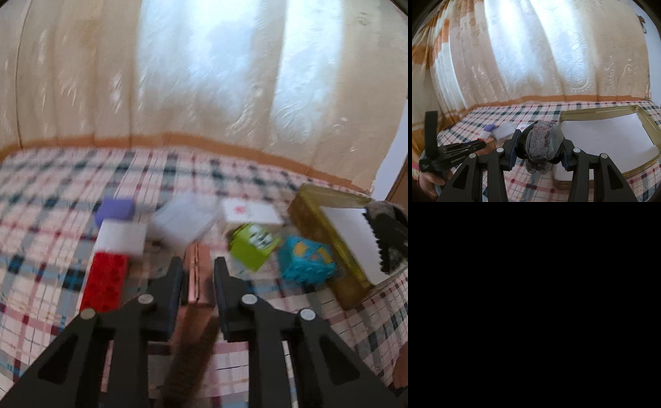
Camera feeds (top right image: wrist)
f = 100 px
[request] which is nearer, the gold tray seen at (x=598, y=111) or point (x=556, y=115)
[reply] The closer one is the gold tray seen at (x=598, y=111).
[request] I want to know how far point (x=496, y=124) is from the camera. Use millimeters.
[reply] The depth is 372 millimeters.
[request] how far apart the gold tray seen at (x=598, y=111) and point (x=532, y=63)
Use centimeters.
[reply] Approximately 31.5 centimeters.
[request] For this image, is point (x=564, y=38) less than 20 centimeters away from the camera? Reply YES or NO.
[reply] NO.
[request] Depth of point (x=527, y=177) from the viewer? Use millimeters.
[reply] Its depth is about 157 millimeters.
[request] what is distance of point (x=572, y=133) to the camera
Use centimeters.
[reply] Roughly 23.6 centimeters.
